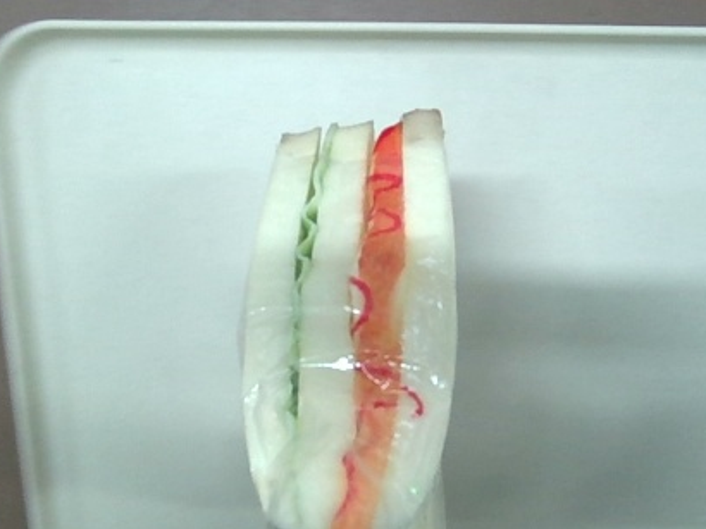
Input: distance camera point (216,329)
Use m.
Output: 0.30 metres
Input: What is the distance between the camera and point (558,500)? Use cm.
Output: 30 centimetres
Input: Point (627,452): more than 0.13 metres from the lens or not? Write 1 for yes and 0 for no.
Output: 1
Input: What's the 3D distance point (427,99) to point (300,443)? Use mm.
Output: 175 millimetres
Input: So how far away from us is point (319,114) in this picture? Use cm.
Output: 28 centimetres
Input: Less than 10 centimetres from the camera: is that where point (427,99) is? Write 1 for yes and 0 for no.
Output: 0
